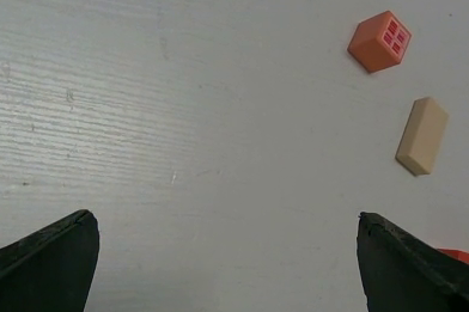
Query: Scanning the image from left to right, would you reach the cube at (379, 42) after or before the gripper?
Result: after
Query: Should a centred tool travel towards or away from the right side of the frame to grab the brown block at (425, 128)?
Result: towards
